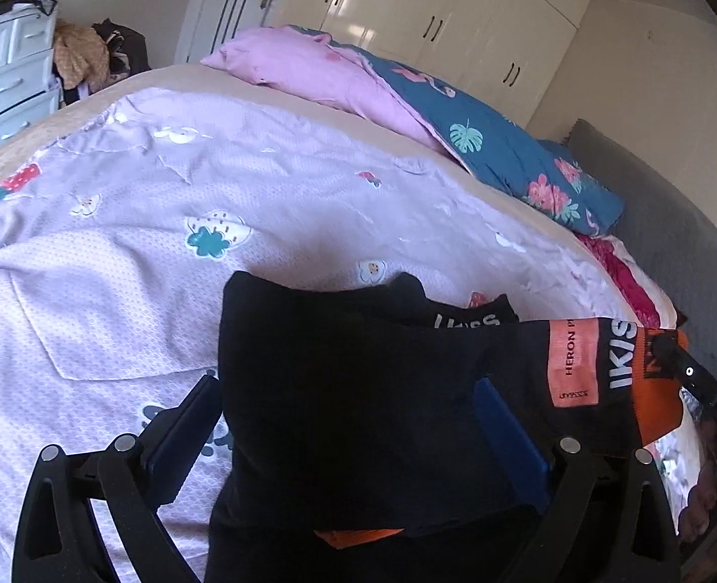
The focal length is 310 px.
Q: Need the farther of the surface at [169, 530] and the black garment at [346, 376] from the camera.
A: the black garment at [346, 376]
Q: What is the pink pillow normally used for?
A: It is normally used to rest the head on while sleeping.
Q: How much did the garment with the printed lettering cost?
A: The photo can't tell its price.
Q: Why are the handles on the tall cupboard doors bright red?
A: They aren't red; they're dark.
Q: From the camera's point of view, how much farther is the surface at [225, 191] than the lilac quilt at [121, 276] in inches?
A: about 4.9 inches
